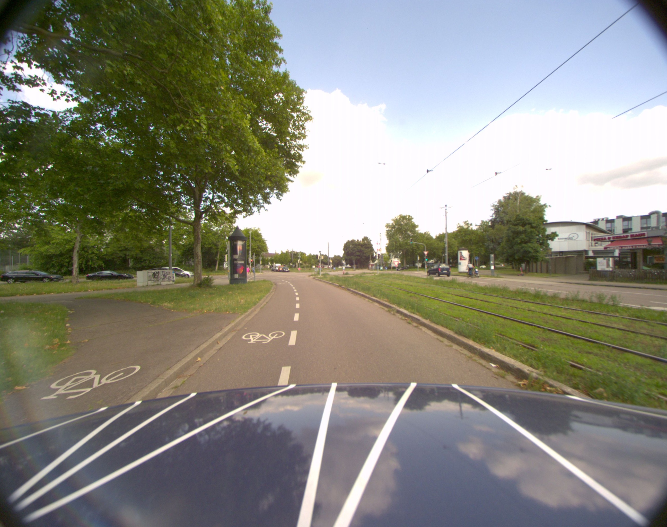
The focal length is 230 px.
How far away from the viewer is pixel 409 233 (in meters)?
76.0

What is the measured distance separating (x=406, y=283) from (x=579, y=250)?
5119 cm

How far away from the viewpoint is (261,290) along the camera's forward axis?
1477 cm

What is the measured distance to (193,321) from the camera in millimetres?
6924

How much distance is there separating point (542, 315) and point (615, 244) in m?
23.5

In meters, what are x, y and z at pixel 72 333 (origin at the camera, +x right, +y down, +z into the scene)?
(-6.52, 1.66, 5.83)

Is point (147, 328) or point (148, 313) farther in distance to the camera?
point (148, 313)

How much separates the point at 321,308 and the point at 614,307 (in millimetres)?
10904

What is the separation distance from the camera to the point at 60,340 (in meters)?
4.90

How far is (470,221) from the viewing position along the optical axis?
5888 centimetres

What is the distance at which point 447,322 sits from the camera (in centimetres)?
629

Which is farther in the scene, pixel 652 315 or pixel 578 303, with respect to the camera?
pixel 578 303

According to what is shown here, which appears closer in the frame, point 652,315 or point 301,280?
point 652,315

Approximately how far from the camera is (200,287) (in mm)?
14216

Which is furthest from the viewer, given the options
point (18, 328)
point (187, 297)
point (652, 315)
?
point (187, 297)

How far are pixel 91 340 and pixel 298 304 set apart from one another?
240 inches

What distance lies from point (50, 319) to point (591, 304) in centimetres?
1708

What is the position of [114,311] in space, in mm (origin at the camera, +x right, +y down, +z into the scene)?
(-8168, 1663, 8668)

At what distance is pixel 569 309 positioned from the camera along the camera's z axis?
8157mm

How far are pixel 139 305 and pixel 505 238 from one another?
137 feet

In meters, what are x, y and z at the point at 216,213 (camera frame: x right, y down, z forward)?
(-9.85, -4.34, 19.53)

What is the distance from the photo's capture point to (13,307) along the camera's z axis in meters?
9.83

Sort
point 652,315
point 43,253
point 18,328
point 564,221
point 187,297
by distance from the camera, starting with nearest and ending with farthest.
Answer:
point 18,328 → point 652,315 → point 187,297 → point 43,253 → point 564,221
